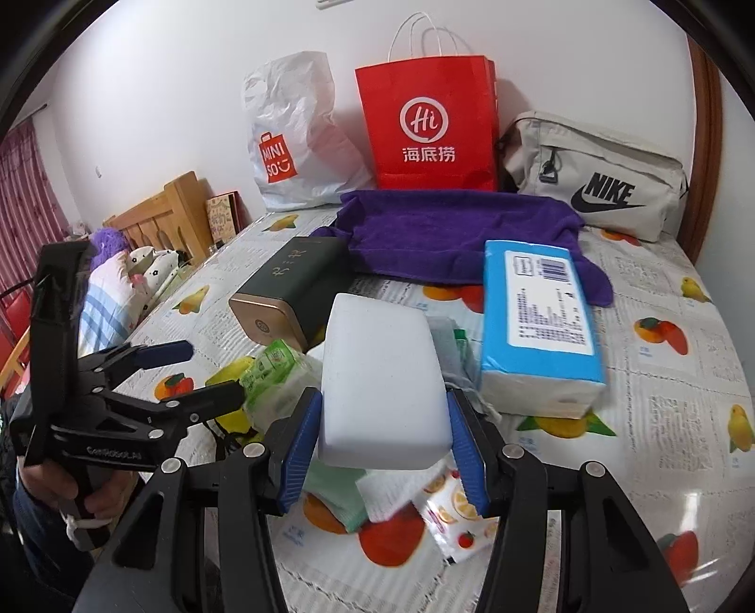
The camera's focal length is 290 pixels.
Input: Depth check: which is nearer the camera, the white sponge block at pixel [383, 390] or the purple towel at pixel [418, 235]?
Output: the white sponge block
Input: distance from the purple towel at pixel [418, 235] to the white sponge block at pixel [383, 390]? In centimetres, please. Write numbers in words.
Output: thirty-three centimetres
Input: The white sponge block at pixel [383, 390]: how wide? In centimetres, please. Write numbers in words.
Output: five centimetres
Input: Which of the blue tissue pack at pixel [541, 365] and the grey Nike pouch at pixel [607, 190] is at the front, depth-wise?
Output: the blue tissue pack
